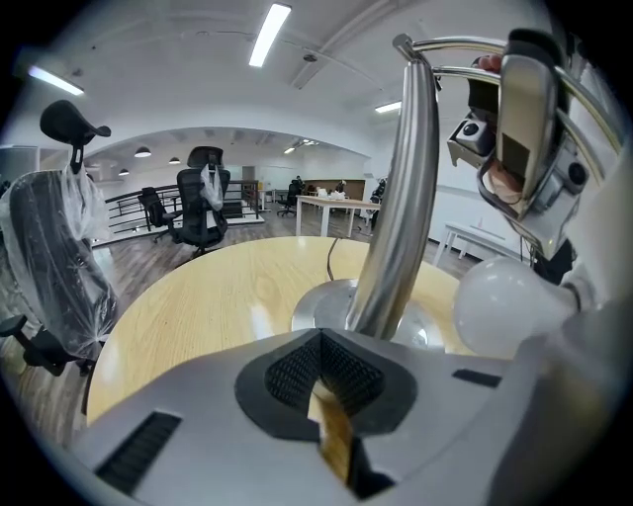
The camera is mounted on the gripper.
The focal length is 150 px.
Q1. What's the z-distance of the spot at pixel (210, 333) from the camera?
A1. About 13.2 cm.

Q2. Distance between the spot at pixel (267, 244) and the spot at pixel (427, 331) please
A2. About 36.0 cm.

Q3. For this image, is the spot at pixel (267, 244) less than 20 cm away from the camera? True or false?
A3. False.

